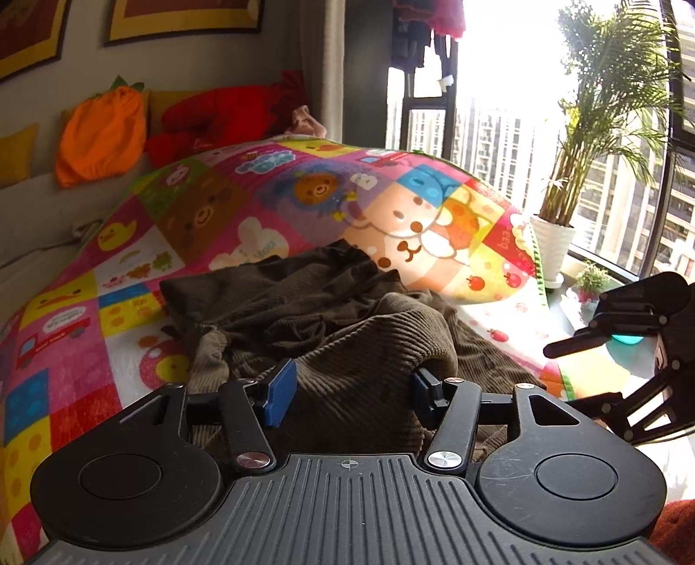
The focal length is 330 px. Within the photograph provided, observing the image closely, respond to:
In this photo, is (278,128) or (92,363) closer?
(92,363)

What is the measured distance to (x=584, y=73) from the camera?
1233 millimetres

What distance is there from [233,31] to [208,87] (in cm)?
28.4

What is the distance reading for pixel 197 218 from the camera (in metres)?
0.627

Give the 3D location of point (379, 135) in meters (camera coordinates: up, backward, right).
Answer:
(0.631, -1.238, 0.127)

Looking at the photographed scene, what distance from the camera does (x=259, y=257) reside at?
579 millimetres

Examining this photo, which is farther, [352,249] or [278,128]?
[278,128]

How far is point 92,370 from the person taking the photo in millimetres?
283

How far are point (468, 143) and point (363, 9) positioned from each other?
195.6 cm

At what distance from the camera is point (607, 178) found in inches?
64.84

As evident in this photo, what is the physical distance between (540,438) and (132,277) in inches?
27.28

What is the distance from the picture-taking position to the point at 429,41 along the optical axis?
6.649ft

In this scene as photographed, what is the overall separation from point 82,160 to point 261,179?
0.769m

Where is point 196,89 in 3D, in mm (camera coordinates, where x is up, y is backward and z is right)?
(826, -1055, -634)

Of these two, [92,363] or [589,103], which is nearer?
[92,363]

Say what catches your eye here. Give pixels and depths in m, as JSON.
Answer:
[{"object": "potted palm", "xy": [560, 217], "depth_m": 1.603}, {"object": "brown corduroy garment", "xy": [330, 313], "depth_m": 0.384}, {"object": "patchwork blanket", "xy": [208, 208], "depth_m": 0.628}]

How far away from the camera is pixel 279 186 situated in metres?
0.610

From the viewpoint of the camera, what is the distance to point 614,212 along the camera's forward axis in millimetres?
1680
